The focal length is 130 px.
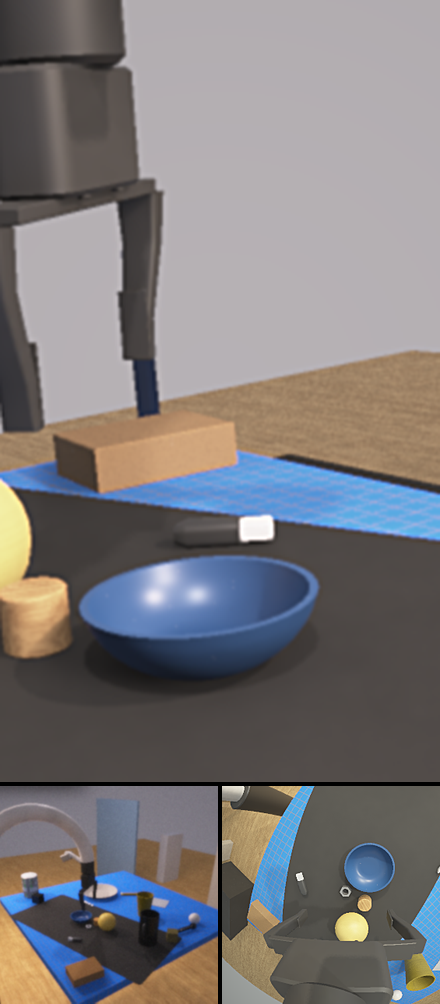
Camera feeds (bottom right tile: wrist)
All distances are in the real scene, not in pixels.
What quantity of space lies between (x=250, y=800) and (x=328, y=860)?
284mm

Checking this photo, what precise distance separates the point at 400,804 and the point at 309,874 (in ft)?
0.734

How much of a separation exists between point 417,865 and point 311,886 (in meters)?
0.220

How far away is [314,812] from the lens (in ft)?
0.741

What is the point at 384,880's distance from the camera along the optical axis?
22.4 centimetres

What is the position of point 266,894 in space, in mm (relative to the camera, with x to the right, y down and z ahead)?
(-172, -3, 329)

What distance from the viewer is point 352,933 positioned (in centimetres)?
22.5

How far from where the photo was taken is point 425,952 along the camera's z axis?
0.889ft

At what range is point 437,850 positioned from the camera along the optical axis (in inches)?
7.31

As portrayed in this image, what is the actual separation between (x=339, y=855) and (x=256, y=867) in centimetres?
138.8

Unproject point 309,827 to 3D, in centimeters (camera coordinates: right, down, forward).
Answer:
(-4.7, -13.1, 24.0)

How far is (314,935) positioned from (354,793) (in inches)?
13.13

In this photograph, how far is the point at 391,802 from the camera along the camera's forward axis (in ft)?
0.595

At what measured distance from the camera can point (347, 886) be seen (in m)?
0.255

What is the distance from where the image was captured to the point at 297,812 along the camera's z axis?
234mm

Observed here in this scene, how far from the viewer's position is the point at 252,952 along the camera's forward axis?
6.682ft

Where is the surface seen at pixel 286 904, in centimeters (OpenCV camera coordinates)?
(-11.0, 2.3, 32.1)
